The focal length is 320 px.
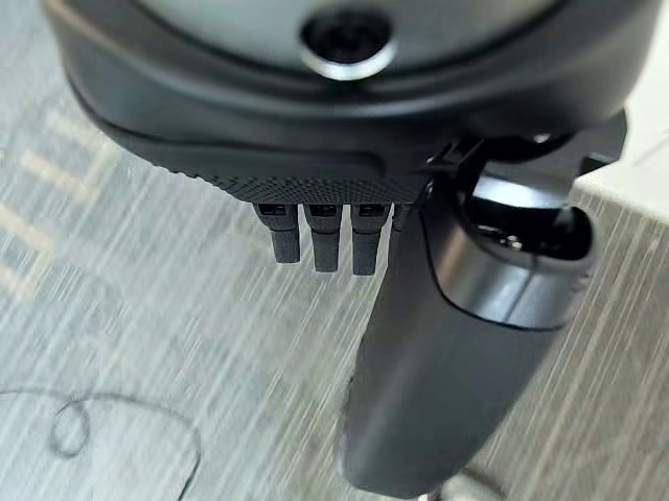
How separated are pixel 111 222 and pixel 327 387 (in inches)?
24.33

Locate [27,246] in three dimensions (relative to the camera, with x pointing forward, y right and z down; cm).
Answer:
(75.4, -76.6, -3.8)

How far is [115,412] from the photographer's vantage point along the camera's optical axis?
0.68 meters

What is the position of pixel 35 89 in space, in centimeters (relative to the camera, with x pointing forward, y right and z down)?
(81.2, -81.5, -45.2)

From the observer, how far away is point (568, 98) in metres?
0.04

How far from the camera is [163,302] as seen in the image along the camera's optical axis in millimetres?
697

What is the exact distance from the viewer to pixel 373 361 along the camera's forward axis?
0.242 ft

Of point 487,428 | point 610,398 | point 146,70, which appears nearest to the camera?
point 146,70

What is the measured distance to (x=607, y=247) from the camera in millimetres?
610

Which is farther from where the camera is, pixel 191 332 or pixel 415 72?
pixel 191 332

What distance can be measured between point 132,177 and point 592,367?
1.05 m

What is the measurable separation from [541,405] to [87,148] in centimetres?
114.0

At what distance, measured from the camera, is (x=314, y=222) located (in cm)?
14.4

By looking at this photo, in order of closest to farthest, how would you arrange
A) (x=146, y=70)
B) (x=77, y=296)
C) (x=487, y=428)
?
(x=146, y=70) → (x=487, y=428) → (x=77, y=296)

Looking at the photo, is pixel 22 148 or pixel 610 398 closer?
pixel 610 398

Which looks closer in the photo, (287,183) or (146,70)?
(146,70)

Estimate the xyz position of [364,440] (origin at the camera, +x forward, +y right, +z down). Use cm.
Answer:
(8.4, 0.4, 4.7)

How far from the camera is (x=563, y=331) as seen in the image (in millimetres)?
602

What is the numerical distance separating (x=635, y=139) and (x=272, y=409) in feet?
2.69

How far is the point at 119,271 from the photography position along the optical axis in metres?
0.72

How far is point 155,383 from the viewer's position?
0.68 m

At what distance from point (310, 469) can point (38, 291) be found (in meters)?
0.74

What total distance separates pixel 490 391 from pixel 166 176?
83.3 centimetres
